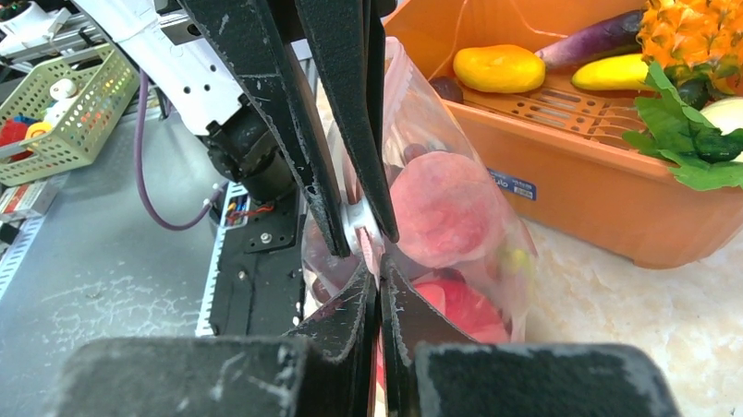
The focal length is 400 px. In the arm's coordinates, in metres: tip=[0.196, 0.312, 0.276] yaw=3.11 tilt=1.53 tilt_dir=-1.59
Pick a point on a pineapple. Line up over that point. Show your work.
Pineapple: at (710, 22)
Spot straight below the gripper: (380, 262)
Offset right in the picture ~ 0.240 m
Offset up in the picture ~ 0.226 m
Picture right, in the arm's axes = (cos(yaw), sin(yaw)) = (cos(3.11), sin(3.11)) = (-1.000, 0.032)
Picture up, in the arm's axes = (-sin(yaw), cos(yaw)) = (-0.032, -1.000)
Move = offset right * picture right + offset up * picture up = 0.240 * (-1.000, 0.032) + 0.226 * (-0.032, -1.000) = (-0.247, -0.218) m
New position = tip + move = (0.196, 0.312) + (-0.247, -0.218) = (-0.051, 0.094) m
Length of the move = sqrt((-0.247)**2 + (-0.218)**2) = 0.329 m
Lined up already (within 0.02 m)? 0.329 >= 0.02, so no
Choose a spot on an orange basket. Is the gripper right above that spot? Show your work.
Orange basket: at (596, 190)
Spot straight below the gripper: (380, 262)
Offset right in the picture ~ 0.137 m
Offset up in the picture ~ 0.125 m
Picture right, in the arm's axes = (cos(yaw), sin(yaw)) = (cos(3.11), sin(3.11)) = (-1.000, 0.032)
Picture up, in the arm's axes = (-sin(yaw), cos(yaw)) = (-0.032, -1.000)
Move = offset right * picture right + offset up * picture up = 0.137 * (-1.000, 0.032) + 0.125 * (-0.032, -1.000) = (-0.141, -0.121) m
New position = tip + move = (0.196, 0.312) + (-0.141, -0.121) = (0.055, 0.191) m
Length of the move = sqrt((-0.141)**2 + (-0.121)**2) = 0.186 m
Lined up (within 0.02 m)? 0.186 >= 0.02, so no
